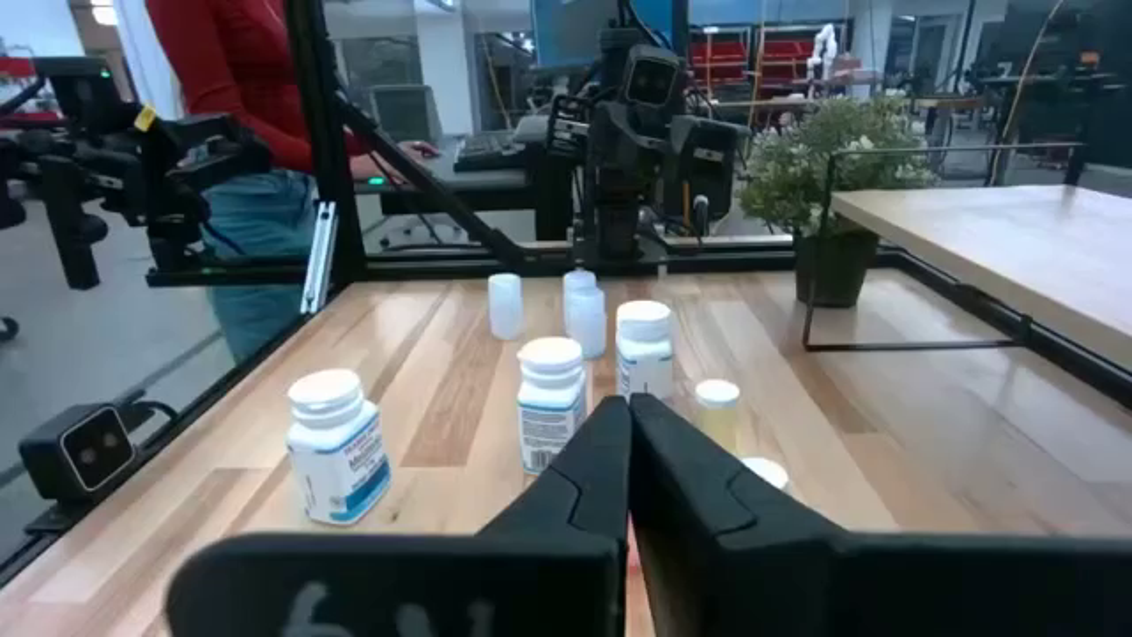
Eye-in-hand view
- An instruction says 'move ___ from the pale round cap at 717,391 to reach the small white-capped bottle at 340,460' in the camera's view. Which word would make it wrong, right or left?
- Right.
- With a horizontal ruler's zero at the left edge of the photo, which has the larger reading, the small white-capped bottle at 340,460 or the pale round cap at 717,391?
- The pale round cap.
